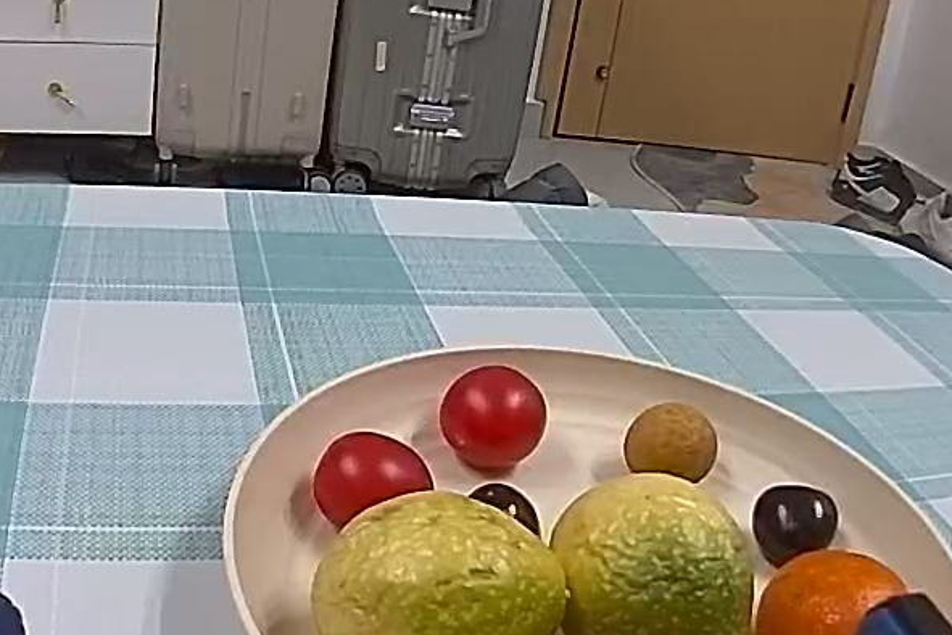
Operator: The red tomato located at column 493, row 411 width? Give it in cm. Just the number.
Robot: 3.4
